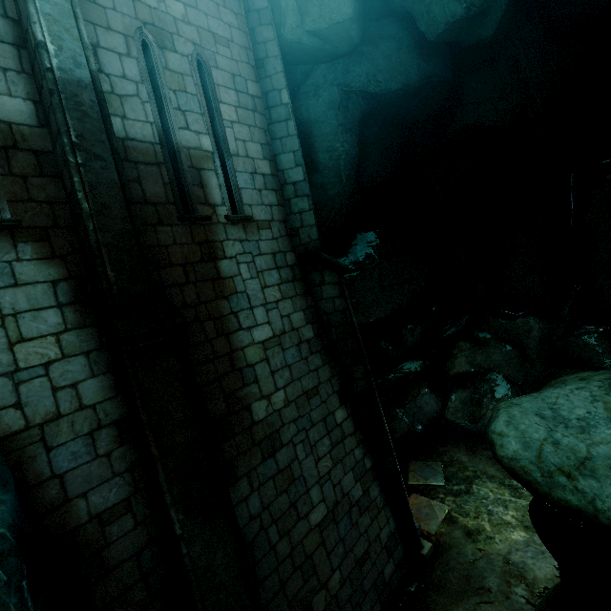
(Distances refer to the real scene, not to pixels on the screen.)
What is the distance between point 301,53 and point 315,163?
7.43ft

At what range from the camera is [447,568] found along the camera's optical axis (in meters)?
7.02

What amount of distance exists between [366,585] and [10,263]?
8339mm

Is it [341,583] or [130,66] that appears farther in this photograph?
[341,583]

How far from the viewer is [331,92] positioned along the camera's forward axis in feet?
24.4

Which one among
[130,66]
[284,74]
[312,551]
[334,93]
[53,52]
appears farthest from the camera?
[334,93]

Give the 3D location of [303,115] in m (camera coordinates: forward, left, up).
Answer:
(7.57, 0.06, 4.72)

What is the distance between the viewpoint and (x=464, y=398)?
1188 centimetres

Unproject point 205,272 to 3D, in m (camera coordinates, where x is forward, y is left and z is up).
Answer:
(5.34, 1.74, 0.58)

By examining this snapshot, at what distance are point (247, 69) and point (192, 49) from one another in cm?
123

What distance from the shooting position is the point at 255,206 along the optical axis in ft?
20.4

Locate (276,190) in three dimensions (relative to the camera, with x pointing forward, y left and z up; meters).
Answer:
(6.66, 0.63, 2.51)

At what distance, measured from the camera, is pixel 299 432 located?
597 centimetres

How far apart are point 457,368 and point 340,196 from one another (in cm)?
820

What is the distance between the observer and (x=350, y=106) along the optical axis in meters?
7.84

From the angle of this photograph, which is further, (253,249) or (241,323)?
(253,249)

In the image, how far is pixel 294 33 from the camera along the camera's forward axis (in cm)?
646

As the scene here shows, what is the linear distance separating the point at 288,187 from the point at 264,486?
5922 mm

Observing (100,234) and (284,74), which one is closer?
(100,234)

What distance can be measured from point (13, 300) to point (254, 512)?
181 inches

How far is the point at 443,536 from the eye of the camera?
783cm

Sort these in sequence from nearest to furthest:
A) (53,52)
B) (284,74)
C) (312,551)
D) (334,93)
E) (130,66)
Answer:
(53,52), (130,66), (312,551), (284,74), (334,93)

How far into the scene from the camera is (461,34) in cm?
711
